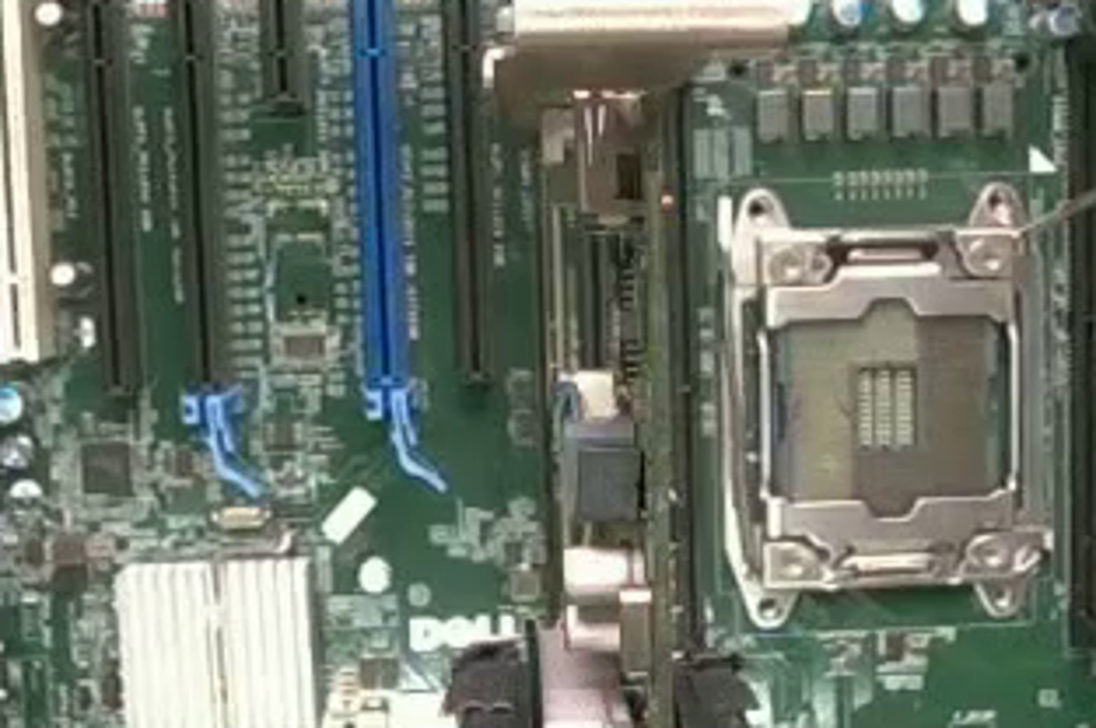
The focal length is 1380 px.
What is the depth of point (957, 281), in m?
0.32
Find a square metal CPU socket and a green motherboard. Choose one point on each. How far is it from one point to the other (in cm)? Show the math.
Square metal CPU socket: pixel (877, 404), depth: about 31.9 cm
Green motherboard: pixel (236, 547), depth: about 31.9 cm
Difference in the image plane: about 15.2 cm
Depth difference = 31.9 - 31.9 = 0.0 cm
Total distance = sqrt(difference in the image plane^2 + depth difference^2) = sqrt(15.2^2 + 0.0^2) = 15.2 cm
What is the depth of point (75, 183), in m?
0.31
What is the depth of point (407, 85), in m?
0.31
